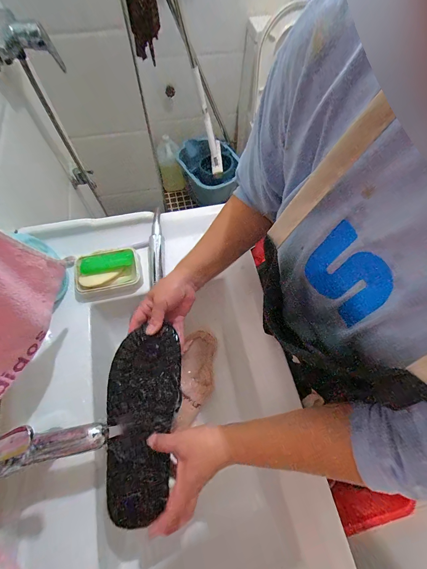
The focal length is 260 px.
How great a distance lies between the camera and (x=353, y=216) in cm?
20.9

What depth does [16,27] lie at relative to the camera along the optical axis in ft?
1.733

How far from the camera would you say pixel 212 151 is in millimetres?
1371

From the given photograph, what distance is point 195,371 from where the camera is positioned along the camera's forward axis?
541 mm

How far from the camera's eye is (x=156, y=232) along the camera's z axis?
53.7 centimetres

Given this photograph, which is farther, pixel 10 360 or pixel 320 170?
pixel 10 360

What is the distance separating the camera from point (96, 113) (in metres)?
0.943

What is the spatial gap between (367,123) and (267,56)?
133.9cm

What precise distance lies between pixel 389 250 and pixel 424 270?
0.027 metres

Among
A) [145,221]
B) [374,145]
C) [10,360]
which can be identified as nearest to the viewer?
[374,145]

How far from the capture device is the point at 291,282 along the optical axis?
0.286 m

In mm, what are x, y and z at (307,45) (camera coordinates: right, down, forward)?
(71, -180, 193)

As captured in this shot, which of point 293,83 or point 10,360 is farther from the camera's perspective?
point 10,360

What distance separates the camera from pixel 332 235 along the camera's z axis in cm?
22.6

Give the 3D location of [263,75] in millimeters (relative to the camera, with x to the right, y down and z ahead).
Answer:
(232, -976, 1199)

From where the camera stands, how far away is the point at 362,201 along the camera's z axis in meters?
0.200

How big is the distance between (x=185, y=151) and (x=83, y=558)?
4.794ft

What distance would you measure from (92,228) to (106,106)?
71.1 centimetres

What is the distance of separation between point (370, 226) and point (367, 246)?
1.6 centimetres

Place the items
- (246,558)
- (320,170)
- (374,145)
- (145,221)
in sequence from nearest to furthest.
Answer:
(374,145), (320,170), (246,558), (145,221)

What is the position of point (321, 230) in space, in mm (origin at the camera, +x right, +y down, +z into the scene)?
(97, -49, 231)

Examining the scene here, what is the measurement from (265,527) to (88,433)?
31.8 centimetres

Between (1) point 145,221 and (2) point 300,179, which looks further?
(1) point 145,221
